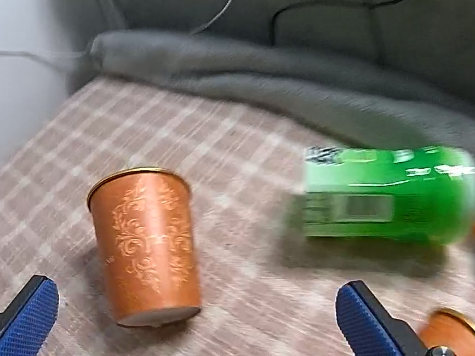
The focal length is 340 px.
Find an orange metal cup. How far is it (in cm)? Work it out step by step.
Location: (138, 208)
Edges: (101, 256), (192, 236)
Size in the image = √((192 - 101)² + (256 - 236)²) = 93 px
Physical size ≈ 5.4 cm
Distance from the camera = focal length · physical size / size in the image = 340 · 5.4 / 93 = 19.7 cm
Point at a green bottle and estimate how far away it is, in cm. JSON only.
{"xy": [422, 194], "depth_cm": 16.3}
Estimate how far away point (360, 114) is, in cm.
24.4
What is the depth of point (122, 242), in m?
0.181
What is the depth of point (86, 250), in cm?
25.0
